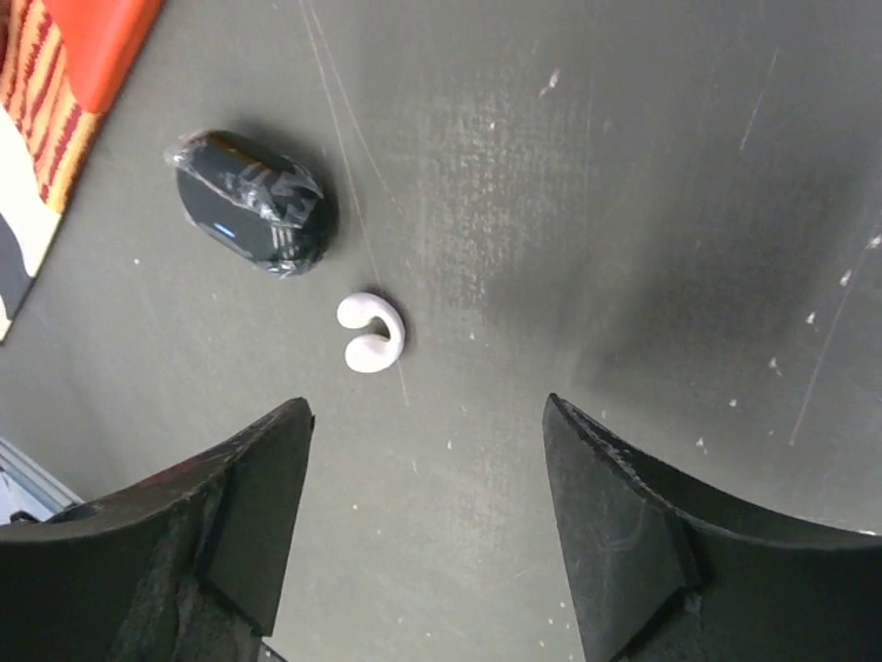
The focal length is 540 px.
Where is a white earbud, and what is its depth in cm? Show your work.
Position in the image: (372, 352)
Edge pixels: (365, 293), (380, 370)
Apparent size = √((380 - 365)² + (370 - 293)²) = 78 px
Physical size ≈ 2.8 cm
Distance from the camera = focal length × physical size / apparent size = 540 × 2.8 / 78 = 19.4 cm
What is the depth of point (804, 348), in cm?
12.3
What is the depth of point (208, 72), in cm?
19.6
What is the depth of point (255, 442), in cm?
10.5
